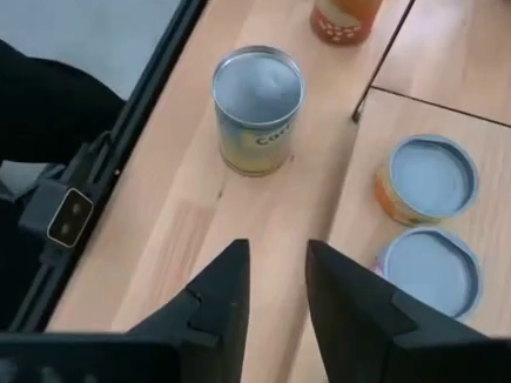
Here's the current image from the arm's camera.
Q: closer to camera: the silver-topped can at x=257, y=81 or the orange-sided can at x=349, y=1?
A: The silver-topped can
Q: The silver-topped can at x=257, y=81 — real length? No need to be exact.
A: 11 cm
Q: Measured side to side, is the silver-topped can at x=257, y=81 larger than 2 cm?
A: Yes
